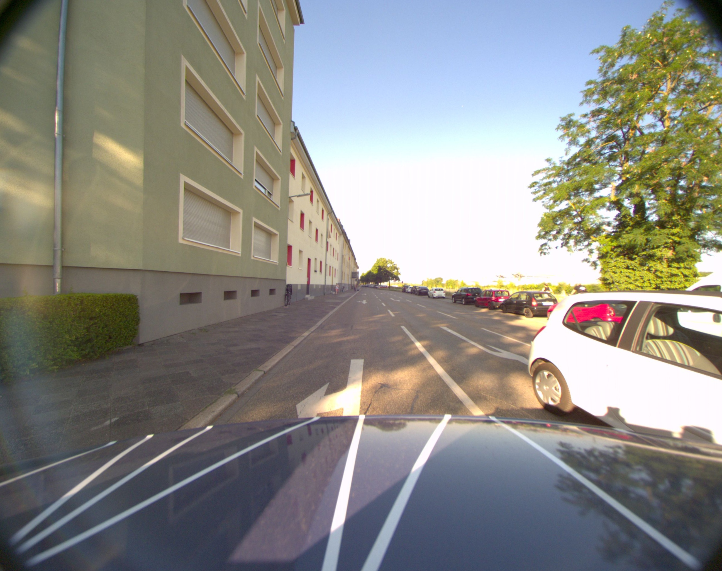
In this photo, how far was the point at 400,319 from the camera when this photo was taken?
1171 cm

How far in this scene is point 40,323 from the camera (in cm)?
356

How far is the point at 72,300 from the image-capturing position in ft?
15.6

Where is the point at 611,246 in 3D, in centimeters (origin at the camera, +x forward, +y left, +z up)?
(1486, -1459, 246)

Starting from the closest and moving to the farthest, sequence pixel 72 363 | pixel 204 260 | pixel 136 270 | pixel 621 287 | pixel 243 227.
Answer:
pixel 72 363 → pixel 136 270 → pixel 204 260 → pixel 243 227 → pixel 621 287

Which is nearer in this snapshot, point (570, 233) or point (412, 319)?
point (412, 319)

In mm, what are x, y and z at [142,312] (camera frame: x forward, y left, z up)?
(5468, 4746, -525)

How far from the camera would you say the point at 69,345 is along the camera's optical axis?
12.9ft

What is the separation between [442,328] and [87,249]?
32.3 feet

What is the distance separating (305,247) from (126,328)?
16.0m

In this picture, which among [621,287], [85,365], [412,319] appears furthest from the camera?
[621,287]

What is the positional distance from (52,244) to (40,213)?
58cm

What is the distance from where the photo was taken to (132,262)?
5.21m

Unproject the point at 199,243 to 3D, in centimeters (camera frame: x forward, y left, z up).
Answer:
(763, 492, 133)

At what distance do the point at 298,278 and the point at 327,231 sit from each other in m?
13.5

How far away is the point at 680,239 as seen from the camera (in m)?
12.8

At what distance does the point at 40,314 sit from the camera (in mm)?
3587

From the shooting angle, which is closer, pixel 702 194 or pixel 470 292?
pixel 702 194

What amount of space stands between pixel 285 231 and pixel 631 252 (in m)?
19.8

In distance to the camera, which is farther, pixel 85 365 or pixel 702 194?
pixel 702 194

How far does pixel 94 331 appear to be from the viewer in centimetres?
428

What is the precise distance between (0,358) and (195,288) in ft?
13.3

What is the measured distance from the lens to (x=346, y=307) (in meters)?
17.8
